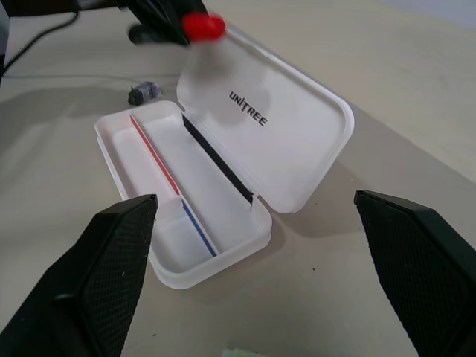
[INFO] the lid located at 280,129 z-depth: 21.3 centimetres
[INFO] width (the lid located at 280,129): 8.9 centimetres
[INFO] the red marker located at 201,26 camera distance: 20.2 centimetres
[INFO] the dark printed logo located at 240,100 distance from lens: 24.5 centimetres
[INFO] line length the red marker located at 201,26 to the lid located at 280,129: 9.0 centimetres
